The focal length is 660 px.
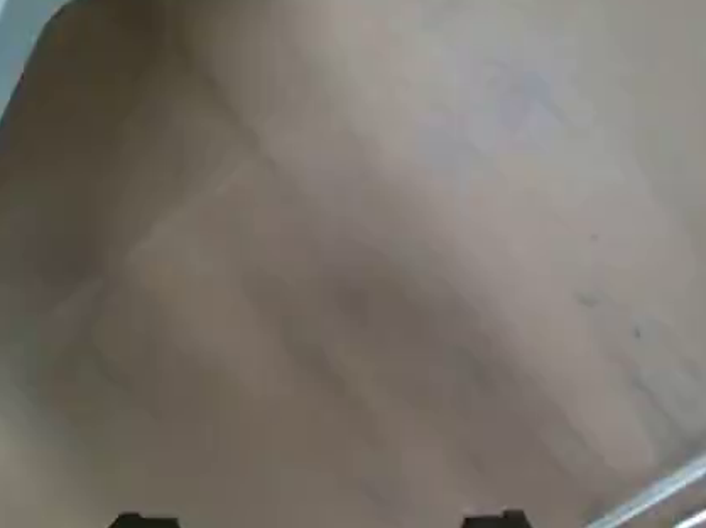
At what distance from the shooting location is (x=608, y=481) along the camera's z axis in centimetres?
39.2

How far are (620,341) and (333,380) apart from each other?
0.575 feet

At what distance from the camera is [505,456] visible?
40.0 centimetres

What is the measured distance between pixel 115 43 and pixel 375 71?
155mm

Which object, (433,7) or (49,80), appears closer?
(433,7)

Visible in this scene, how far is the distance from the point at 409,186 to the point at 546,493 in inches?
8.28

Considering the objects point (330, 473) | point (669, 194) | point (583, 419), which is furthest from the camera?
point (330, 473)

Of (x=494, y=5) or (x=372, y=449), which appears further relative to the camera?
(x=372, y=449)

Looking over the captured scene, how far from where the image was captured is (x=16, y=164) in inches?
16.48

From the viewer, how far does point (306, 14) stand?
381 mm

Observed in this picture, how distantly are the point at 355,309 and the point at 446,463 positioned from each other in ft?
0.376

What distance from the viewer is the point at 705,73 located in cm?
35.6

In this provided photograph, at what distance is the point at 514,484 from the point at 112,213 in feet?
1.002

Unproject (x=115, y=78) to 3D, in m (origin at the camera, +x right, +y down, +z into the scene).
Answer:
(-0.141, -0.110, 0.402)

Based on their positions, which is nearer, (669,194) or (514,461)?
(669,194)

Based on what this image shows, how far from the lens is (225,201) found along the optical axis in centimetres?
40.3

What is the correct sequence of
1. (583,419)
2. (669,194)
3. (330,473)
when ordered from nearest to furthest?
(669,194)
(583,419)
(330,473)

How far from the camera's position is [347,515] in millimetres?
420

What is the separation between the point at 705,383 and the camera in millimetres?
376

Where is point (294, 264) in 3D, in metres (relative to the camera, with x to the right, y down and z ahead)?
(-0.035, 0.001, 0.402)

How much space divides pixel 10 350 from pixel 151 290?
0.112 metres

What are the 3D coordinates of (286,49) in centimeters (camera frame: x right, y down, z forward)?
(-3.8, -12.2, 38.6)

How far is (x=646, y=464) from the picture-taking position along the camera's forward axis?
38.8cm
